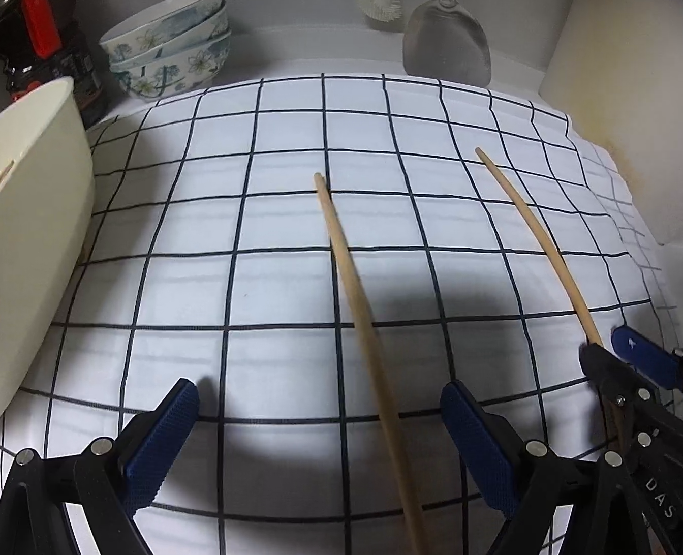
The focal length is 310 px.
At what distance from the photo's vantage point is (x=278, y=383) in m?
0.11

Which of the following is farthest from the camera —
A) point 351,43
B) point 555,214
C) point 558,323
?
point 351,43

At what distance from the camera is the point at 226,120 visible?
0.611ft

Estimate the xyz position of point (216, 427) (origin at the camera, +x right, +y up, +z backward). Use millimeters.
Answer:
(-46, -56, -101)

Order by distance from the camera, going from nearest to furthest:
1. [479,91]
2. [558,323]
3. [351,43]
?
[558,323] → [479,91] → [351,43]

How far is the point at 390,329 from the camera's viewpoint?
0.13 metres

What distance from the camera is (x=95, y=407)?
0.10m

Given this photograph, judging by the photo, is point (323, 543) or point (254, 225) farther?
point (254, 225)

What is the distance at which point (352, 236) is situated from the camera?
5.90 inches

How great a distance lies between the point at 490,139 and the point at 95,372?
290 mm

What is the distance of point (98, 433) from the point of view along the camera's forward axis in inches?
3.53

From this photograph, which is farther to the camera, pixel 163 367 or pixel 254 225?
pixel 254 225

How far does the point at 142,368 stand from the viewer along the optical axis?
108 millimetres

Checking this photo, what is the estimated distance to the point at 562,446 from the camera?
0.10 metres

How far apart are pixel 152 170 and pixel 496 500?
0.24 m

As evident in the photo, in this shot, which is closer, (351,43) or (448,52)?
(448,52)

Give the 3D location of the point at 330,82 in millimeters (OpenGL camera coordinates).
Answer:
(-6, 146, -201)

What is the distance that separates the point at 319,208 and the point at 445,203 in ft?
0.24

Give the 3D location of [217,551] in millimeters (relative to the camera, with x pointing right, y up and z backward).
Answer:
(-44, -100, -74)

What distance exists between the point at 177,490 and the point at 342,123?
0.732 ft

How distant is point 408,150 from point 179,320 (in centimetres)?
16.9

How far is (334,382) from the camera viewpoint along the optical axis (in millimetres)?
114

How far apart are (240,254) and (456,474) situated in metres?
0.13
